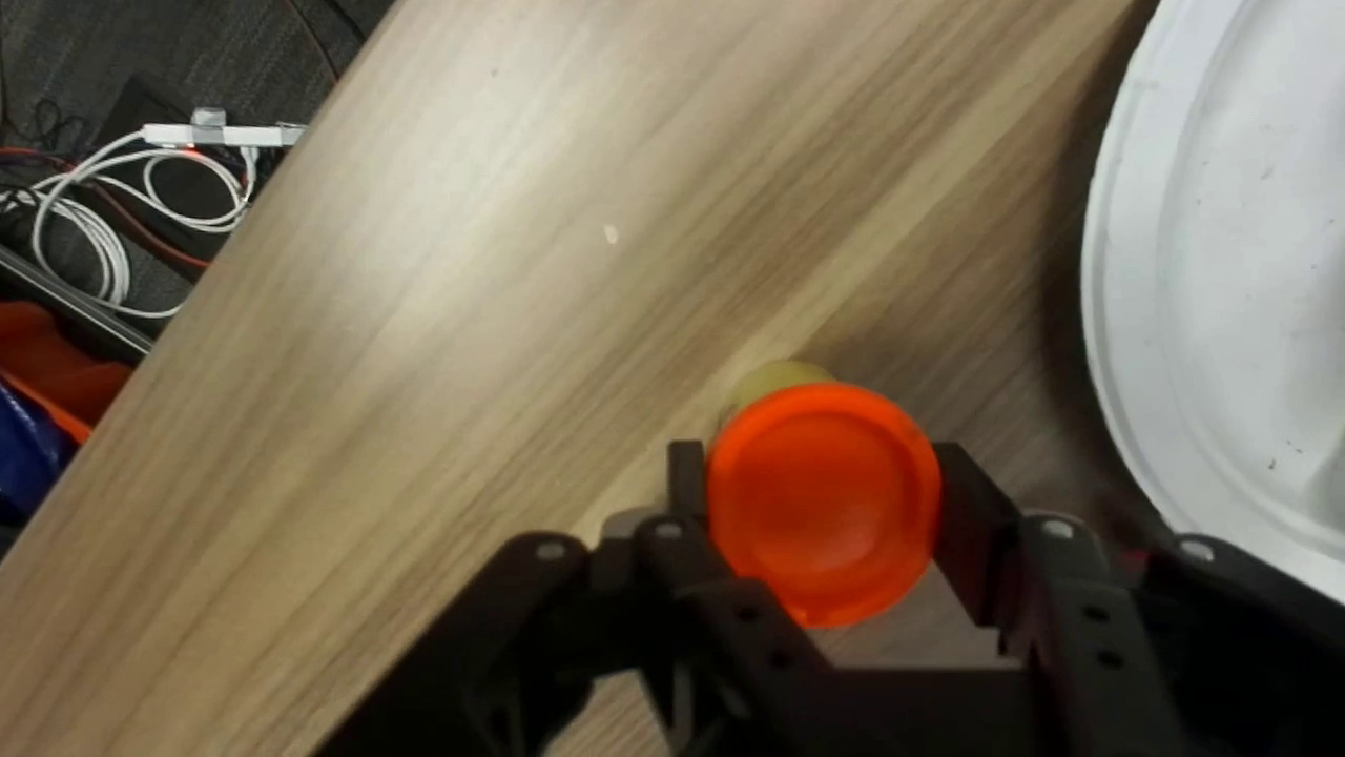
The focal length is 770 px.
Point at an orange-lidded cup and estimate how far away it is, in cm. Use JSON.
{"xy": [824, 466], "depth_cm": 15.9}
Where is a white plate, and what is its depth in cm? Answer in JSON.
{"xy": [1216, 201], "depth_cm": 18.6}
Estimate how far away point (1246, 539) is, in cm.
19.1
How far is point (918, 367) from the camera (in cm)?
20.3
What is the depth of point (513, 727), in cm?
9.7
